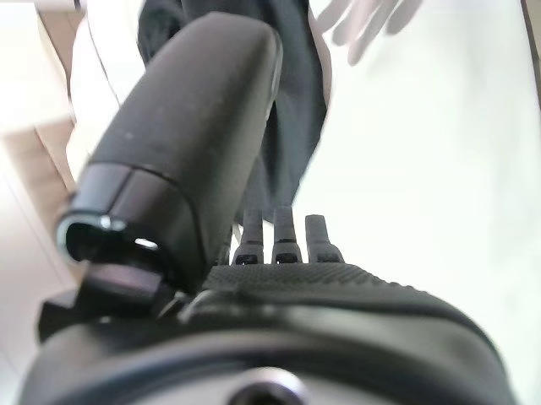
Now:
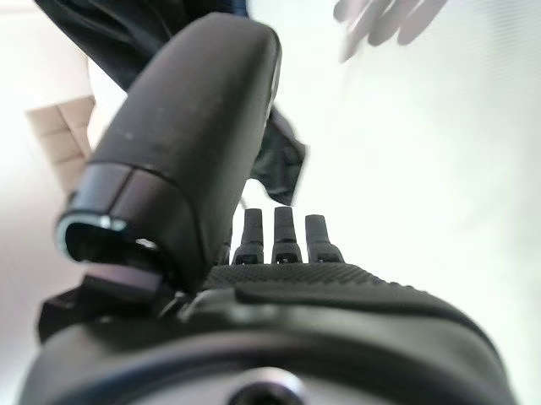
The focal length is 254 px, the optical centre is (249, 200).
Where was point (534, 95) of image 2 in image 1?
[510, 140]
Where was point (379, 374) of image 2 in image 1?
on the gripper
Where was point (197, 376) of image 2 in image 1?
on the gripper
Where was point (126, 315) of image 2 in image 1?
on the gripper
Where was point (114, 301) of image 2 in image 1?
on the gripper
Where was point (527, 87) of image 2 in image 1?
[503, 133]
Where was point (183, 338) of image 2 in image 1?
on the gripper
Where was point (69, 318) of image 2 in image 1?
on the gripper
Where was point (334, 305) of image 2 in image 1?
on the gripper
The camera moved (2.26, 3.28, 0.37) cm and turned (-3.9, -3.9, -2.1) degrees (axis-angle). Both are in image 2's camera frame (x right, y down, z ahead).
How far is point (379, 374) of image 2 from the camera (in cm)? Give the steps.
In image 1: it moves with the camera, so can't triangulate
Depth by eye ≈ 4.6 cm
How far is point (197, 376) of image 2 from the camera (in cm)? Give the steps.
In image 1: it moves with the camera, so can't triangulate
Depth by eye ≈ 4.6 cm
